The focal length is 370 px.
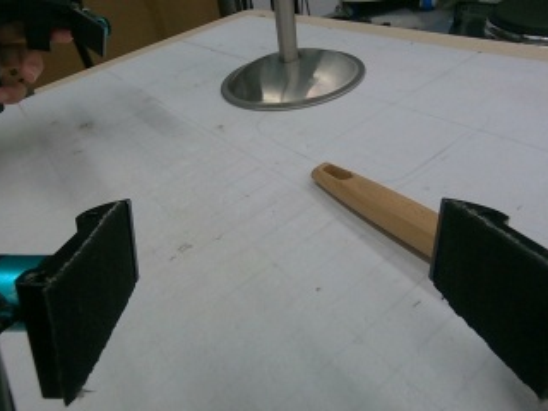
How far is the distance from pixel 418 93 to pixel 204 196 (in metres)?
0.201

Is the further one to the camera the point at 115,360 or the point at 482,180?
the point at 482,180

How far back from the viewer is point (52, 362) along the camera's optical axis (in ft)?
0.201

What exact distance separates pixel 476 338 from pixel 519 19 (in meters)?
1.120

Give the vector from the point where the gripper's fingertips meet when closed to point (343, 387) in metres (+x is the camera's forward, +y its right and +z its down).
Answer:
(0.037, 0.027, 0.064)

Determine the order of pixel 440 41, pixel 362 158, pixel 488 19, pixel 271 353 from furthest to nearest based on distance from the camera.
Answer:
pixel 488 19
pixel 440 41
pixel 362 158
pixel 271 353

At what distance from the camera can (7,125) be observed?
0.408 metres

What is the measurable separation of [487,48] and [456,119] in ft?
0.463

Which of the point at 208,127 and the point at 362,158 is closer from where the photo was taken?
the point at 362,158

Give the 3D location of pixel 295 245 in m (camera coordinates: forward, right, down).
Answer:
(0.210, 0.012, 0.023)

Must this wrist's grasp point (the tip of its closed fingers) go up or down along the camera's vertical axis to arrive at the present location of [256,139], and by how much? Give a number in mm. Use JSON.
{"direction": "up", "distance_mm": 62}

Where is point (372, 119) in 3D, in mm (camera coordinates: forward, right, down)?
(300, 77, -68)

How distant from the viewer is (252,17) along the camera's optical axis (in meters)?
0.601

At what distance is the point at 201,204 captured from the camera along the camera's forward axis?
0.807 ft

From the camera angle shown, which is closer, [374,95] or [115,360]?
[115,360]

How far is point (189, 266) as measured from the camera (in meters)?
0.207

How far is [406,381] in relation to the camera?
0.487 feet

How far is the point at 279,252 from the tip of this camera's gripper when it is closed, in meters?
0.097

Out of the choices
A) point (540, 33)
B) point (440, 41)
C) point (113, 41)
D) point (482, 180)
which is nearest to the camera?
point (482, 180)

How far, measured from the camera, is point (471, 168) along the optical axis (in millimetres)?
240

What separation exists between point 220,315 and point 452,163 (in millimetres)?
175

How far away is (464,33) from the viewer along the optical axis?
1.443m

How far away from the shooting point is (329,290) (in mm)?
186

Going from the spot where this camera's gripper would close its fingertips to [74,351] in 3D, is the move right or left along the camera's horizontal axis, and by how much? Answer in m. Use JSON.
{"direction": "left", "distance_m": 0.037}

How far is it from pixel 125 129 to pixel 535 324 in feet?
1.162

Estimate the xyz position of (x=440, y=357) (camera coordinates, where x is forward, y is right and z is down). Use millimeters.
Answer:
(155, 67, 61)

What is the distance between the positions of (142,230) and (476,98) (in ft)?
0.881
